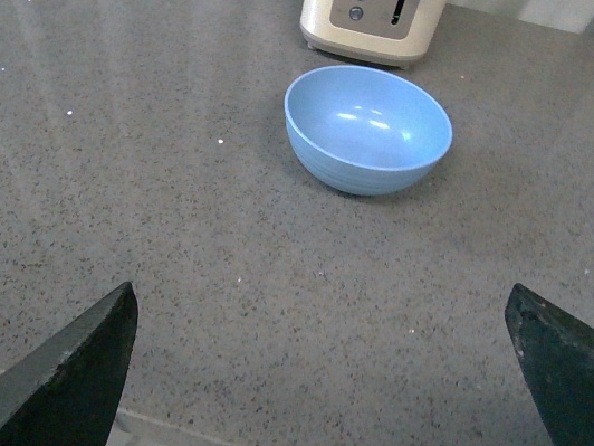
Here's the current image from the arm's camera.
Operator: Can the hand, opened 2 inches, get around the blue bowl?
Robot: no
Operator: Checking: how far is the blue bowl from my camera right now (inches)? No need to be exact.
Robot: 16 inches
